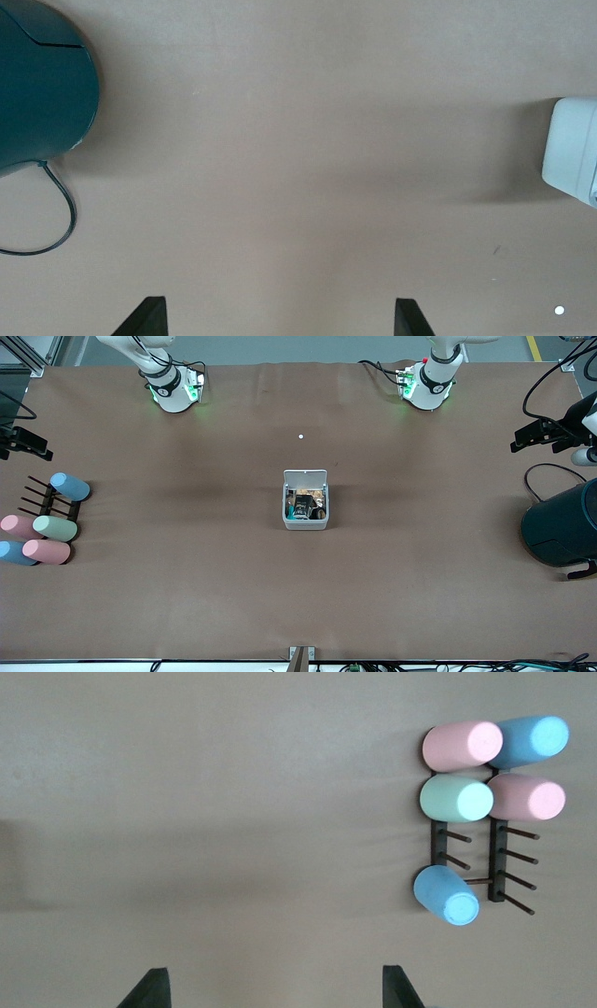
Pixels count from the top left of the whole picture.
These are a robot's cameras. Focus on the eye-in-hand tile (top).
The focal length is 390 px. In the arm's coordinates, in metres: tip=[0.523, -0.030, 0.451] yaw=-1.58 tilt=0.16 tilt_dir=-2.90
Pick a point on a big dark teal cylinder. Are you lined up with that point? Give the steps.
Big dark teal cylinder: at (22, 98)
Spot straight below the gripper: (286, 148)
Offset right in the picture ≈ -0.277 m
Offset up in the picture ≈ 0.090 m
Picture right, in the arm's axes = (cos(yaw), sin(yaw)) = (cos(-1.58), sin(-1.58)) = (-0.009, -1.000)
Picture up, in the arm's axes = (-sin(yaw), cos(yaw)) = (1.000, -0.009)
Move = offset right × picture right + offset up × picture up = -0.277 × (-0.009, -1.000) + 0.090 × (1.000, -0.009) = (0.092, 0.276) m
Goal = tip + move = (0.523, -0.030) + (0.092, 0.276) = (0.615, 0.246) m
Distance to move = √(0.092² + 0.276²) = 0.291 m
Lined up (within 0.02 m)? 0.291 ≥ 0.02, so no
